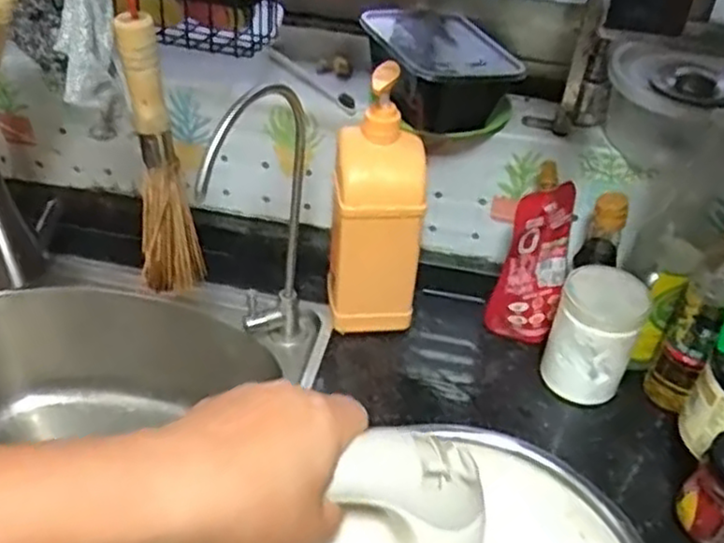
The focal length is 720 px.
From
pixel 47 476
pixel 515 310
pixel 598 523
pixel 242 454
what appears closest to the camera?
pixel 47 476

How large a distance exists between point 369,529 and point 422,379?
412mm

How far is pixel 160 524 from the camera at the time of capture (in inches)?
10.73

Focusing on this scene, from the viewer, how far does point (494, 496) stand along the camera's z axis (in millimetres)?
574

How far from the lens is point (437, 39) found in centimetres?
78.9

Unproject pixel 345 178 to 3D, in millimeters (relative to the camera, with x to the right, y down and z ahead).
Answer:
(-16, -91, 705)

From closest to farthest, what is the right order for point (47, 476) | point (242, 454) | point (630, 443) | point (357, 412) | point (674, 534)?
point (47, 476)
point (242, 454)
point (357, 412)
point (674, 534)
point (630, 443)

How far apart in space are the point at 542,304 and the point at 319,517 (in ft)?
1.73

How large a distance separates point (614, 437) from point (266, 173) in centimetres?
46.9

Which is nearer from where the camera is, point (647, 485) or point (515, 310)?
point (647, 485)

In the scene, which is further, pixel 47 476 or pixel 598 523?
pixel 598 523

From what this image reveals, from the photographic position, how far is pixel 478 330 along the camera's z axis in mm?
826

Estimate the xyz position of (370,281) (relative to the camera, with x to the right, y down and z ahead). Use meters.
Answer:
(0.009, 0.010, 0.763)

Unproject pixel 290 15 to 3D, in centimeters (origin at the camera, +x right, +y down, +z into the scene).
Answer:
(-8.5, -30.2, 85.5)

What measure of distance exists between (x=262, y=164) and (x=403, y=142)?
19.3 cm

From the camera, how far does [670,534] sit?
643 mm

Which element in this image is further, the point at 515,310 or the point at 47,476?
the point at 515,310

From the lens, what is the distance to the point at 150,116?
59.4 cm

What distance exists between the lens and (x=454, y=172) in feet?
2.56

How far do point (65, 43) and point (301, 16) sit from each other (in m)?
0.38

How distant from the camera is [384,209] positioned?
70.4 cm

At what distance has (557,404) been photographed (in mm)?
743

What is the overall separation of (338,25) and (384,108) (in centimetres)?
24.1
